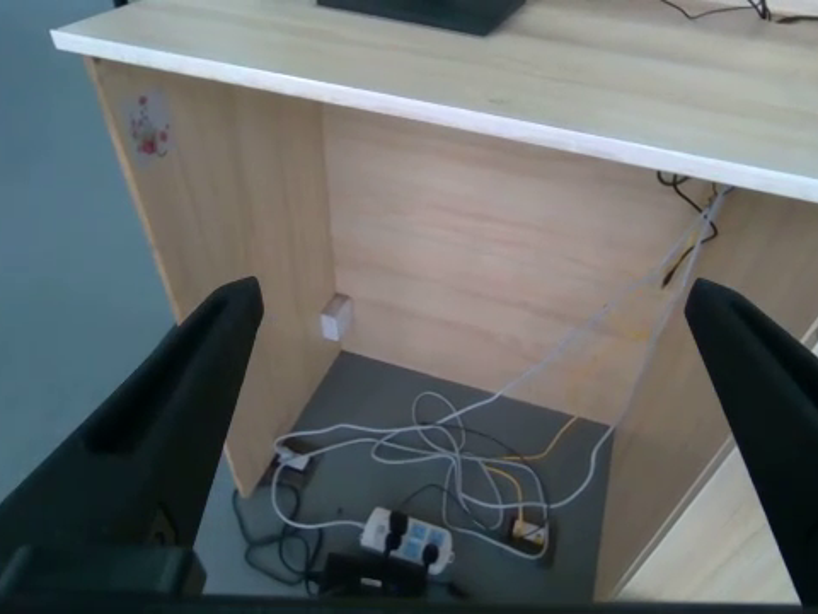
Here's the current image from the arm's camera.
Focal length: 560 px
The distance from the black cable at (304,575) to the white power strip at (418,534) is 23.5 centimetres.
